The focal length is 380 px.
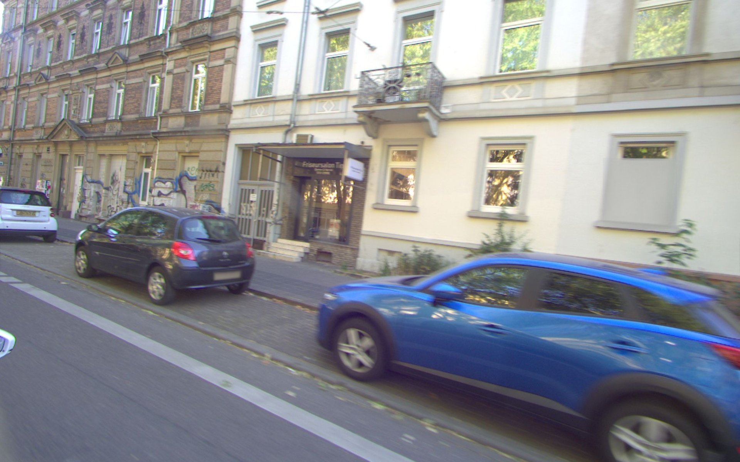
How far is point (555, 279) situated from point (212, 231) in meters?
5.35

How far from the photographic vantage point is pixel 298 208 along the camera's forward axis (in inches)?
522

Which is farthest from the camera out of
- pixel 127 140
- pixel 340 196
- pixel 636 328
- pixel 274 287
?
pixel 127 140

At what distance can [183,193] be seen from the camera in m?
16.5

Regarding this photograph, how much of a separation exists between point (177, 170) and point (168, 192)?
1.02 meters

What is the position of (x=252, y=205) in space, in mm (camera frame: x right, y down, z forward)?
(-4515, -1321, 14381)

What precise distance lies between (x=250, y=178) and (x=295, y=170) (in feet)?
8.17

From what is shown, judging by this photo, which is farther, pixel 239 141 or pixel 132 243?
pixel 239 141

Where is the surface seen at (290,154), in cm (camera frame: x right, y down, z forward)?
(-268, -275, 1252)

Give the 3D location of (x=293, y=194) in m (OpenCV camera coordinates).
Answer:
(-2.73, -1.58, 13.21)

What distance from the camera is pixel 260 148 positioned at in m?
12.0

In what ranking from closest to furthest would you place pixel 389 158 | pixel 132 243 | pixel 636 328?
pixel 636 328 → pixel 132 243 → pixel 389 158

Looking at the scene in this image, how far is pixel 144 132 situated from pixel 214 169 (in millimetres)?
5896

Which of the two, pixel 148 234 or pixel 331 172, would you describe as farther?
pixel 331 172

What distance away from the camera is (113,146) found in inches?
777

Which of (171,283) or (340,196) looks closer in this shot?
(171,283)

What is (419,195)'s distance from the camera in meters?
10.7

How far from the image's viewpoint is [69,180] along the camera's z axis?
22.1 m

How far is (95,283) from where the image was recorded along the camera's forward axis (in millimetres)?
7000

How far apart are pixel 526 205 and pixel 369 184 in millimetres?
4538

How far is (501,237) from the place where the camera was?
365 inches

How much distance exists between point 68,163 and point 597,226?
2669cm

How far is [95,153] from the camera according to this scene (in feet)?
67.6
